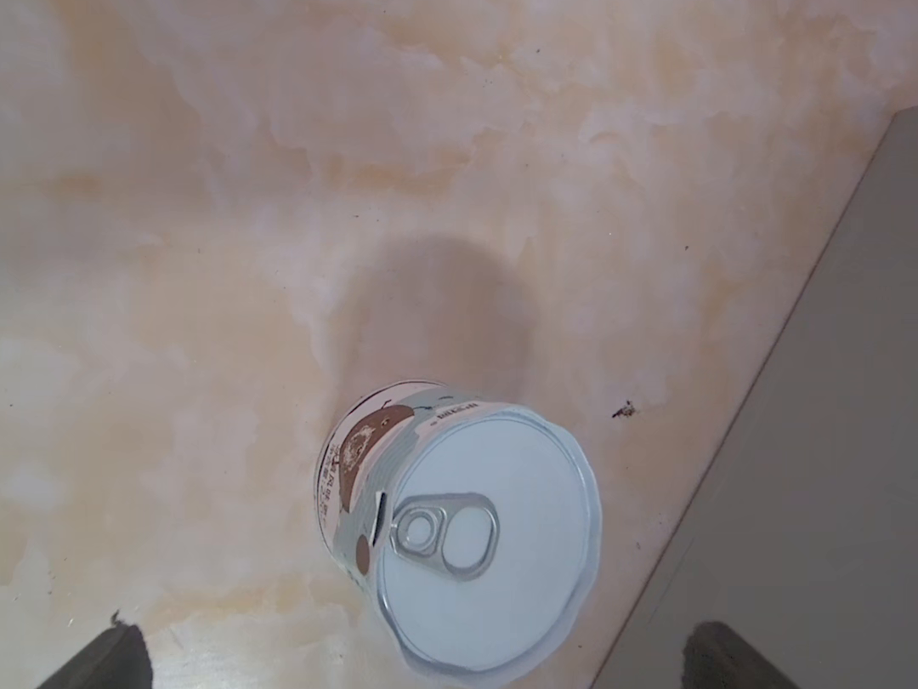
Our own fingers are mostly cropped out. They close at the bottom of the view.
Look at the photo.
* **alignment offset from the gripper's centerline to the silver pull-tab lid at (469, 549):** right by 0.7 inches and down by 1.3 inches
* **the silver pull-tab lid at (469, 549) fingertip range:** 2.7 inches
